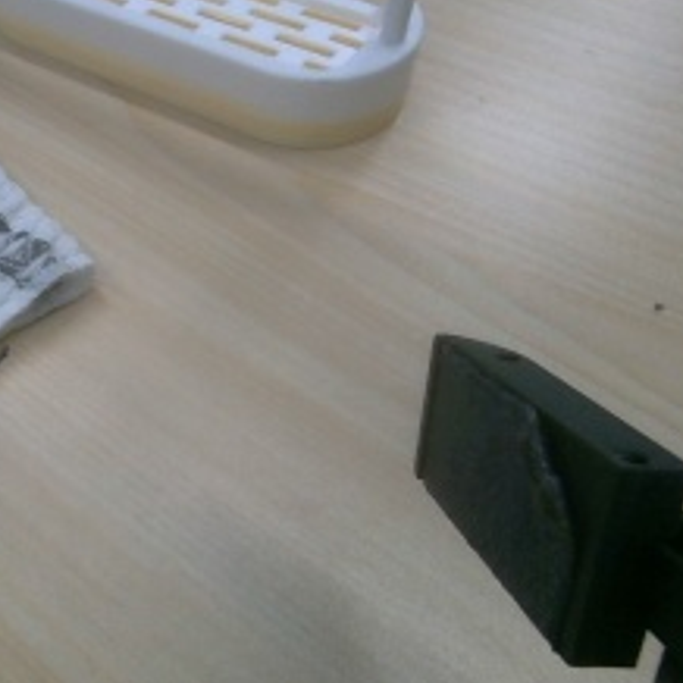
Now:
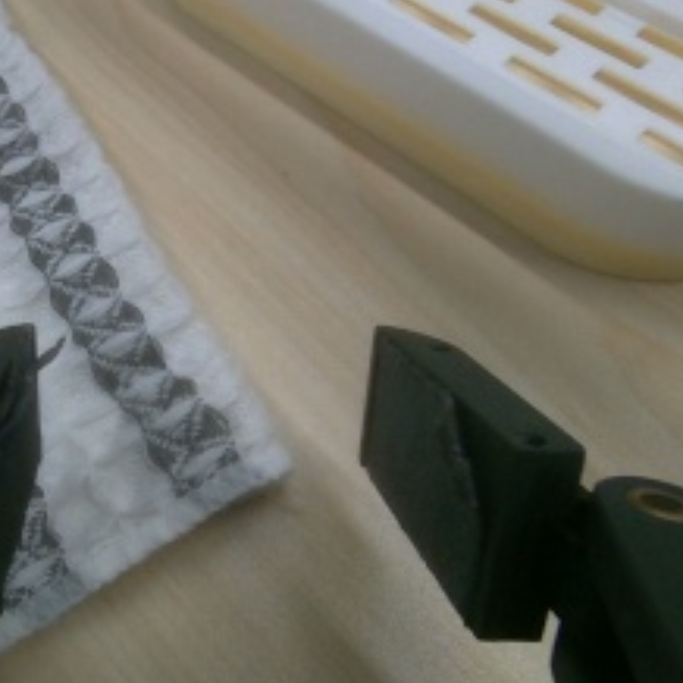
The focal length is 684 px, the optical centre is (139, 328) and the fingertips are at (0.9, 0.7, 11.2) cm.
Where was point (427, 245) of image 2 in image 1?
[185, 151]
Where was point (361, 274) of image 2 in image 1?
[142, 170]
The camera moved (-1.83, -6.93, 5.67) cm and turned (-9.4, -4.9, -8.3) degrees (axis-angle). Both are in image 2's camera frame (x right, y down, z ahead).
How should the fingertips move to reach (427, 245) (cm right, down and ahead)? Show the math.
In image 1: (185, 151)
Lens distortion: small
Without the rotation = (185, 151) rotated by (9.4, 4.9, 8.3) degrees = (284, 36)
Disparity in y = 36 - 245 = -209 px
Pixels from centre = 36 - 328 = -292 px
Depth = (focal length × move down - pixels from centre × move ahead) / disparity = (684 × (-6.93) - (-292) × 5.67) / (-209) = (-4740.12 - (-1655.64)) / (-209) = -3084.48 / (-209) = 14.8 cm
Right of the camera = (x - centre x) × depth / focal length = (427 - 139) × 14.8 / 684 = 6.2 cm
Down from the camera = (y - centre y) × depth / focal length = (245 - 328) × 14.8 / 684 = -1.8 cm
Offset = (right, down, depth) - fingertips = (6.2, -1.8, 14.8) - (0.9, 0.7, 11.2) = (5.3, -2.5, 3.6) cm
Between the fingers? no
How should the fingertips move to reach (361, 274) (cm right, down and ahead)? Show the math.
In image 1: (142, 170)
Lens distortion: small
Without the rotation = (142, 170) rotated by (9.4, 4.9, 8.3) degrees = (235, 52)
Disparity in y = 52 - 274 = -222 px
Pixels from centre = 52 - 328 = -276 px
Depth = (focal length × move down - pixels from centre × move ahead) / disparity = (684 × (-6.93) - (-276) × 5.67) / (-222) = (-4740.12 - (-1564.92)) / (-222) = -3175.2 / (-222) = 14.3 cm
Right of the camera = (x - centre x) × depth / focal length = (361 - 139) × 14.3 / 684 = 4.6 cm
Down from the camera = (y - centre y) × depth / focal length = (274 - 328) × 14.3 / 684 = -1.1 cm
Offset = (right, down, depth) - fingertips = (4.6, -1.1, 14.3) - (0.9, 0.7, 11.2) = (3.7, -1.8, 3.1) cm
Between the fingers? no
